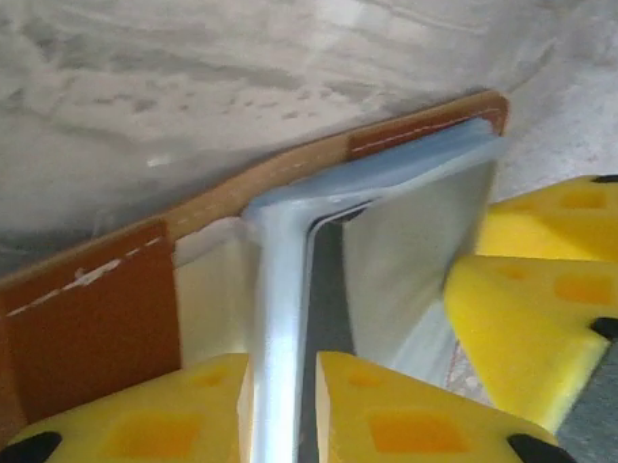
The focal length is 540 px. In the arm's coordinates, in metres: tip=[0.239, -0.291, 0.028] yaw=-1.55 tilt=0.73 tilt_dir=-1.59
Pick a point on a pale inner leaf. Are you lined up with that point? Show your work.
Pale inner leaf: at (277, 303)
Spot straight below the gripper: (272, 371)
Offset right in the image: about 0.003 m
Offset up in the image: about 0.013 m
Image right, in the arm's axes = (cos(yaw), sin(yaw)) = (cos(-1.55), sin(-1.55)) = (0.021, -1.000)
Image up, in the arm's axes = (-sin(yaw), cos(yaw)) = (1.000, 0.021)
Move = offset right * image right + offset up * image up = 0.003 * (0.021, -1.000) + 0.013 * (1.000, 0.021) = (0.013, -0.003) m
New position = tip + move = (0.239, -0.291) + (0.013, -0.003) = (0.252, -0.294) m
Distance to move = sqrt(0.013^2 + (-0.003)^2) = 0.013 m
Lined up (within 0.02 m)? 0.013 < 0.02, so yes
